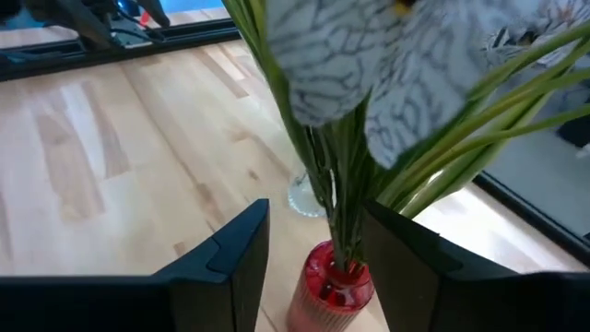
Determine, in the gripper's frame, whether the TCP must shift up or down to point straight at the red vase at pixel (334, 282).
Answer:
It's down in the gripper's frame.
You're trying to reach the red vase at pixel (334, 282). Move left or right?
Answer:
My answer: right.
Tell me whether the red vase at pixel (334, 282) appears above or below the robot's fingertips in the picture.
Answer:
In the picture, the red vase at pixel (334, 282) is below the robot's fingertips.
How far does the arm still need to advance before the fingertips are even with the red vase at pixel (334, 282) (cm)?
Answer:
It's 5.3 centimeters.
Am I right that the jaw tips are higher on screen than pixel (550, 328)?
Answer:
Yes.
